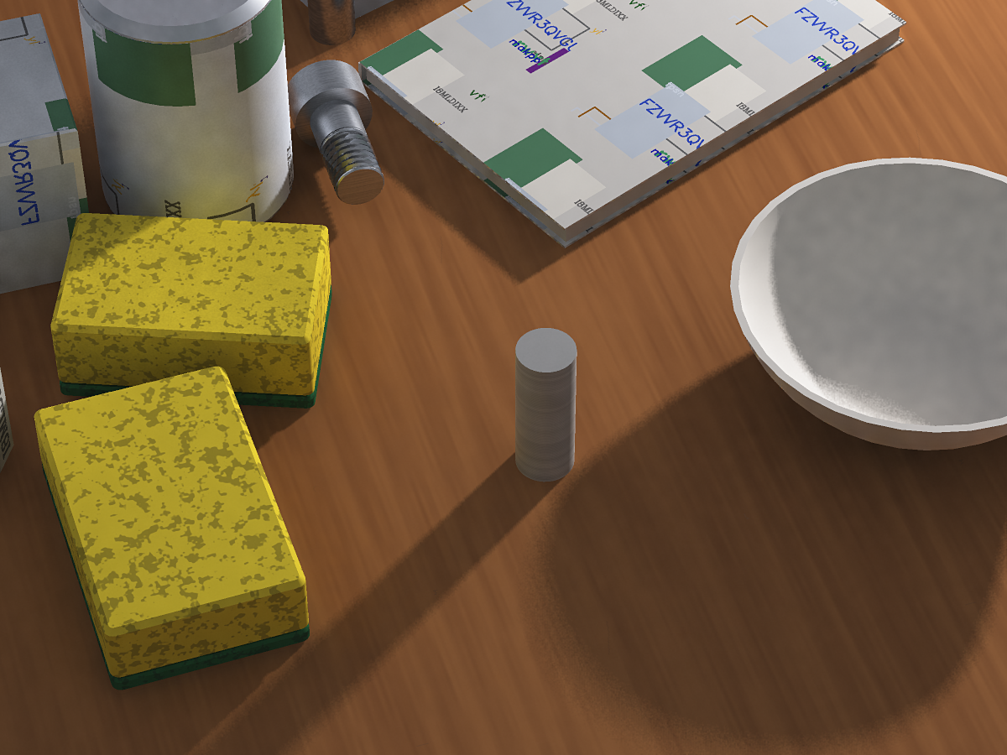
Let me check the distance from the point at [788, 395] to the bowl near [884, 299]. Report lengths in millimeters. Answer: 59
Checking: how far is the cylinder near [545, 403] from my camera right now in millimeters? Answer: 1083
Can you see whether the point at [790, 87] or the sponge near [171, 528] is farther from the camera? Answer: point at [790, 87]
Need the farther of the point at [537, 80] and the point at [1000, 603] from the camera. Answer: point at [537, 80]
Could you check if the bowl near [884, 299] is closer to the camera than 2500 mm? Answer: Yes
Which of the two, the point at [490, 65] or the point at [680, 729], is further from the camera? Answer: point at [490, 65]
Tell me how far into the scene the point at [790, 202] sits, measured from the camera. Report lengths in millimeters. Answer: 1152
